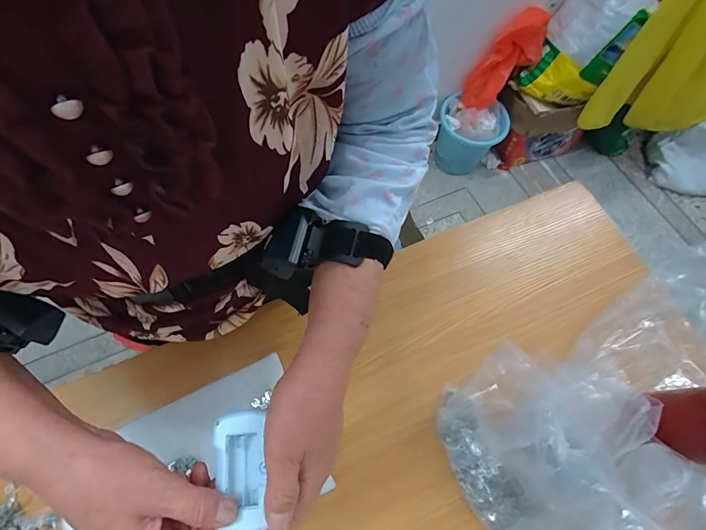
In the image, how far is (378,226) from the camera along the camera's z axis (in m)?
0.31

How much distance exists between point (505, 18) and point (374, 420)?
5.045 ft

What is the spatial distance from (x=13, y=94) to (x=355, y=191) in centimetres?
21.4

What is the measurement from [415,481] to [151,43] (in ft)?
1.74

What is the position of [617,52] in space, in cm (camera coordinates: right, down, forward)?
(92.5, -74.2, 140.6)

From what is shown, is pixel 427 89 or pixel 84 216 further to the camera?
pixel 427 89

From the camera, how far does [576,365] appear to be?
0.49m

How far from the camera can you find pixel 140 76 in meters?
0.15

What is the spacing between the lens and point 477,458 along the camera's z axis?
18.76 inches

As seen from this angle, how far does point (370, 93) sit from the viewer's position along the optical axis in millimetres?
296

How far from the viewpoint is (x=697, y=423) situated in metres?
0.45

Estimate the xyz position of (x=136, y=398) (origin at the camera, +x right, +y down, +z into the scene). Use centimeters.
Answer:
(-31.1, 19.2, 53.1)

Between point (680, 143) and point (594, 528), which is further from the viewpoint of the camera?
point (680, 143)

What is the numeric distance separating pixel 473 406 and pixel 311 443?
0.29 meters

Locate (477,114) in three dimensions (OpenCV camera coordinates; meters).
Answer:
(0.490, -0.592, 1.557)

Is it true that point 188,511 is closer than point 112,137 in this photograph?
No

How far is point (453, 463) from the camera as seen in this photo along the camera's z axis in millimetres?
490

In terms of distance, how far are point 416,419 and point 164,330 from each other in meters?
0.34

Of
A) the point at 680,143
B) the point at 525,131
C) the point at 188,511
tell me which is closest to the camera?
the point at 188,511

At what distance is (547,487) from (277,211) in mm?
408

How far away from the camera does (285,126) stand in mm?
224

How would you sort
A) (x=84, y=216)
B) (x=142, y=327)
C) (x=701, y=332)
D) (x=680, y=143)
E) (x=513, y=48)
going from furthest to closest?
(x=680, y=143)
(x=513, y=48)
(x=701, y=332)
(x=142, y=327)
(x=84, y=216)

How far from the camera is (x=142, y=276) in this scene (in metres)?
0.28
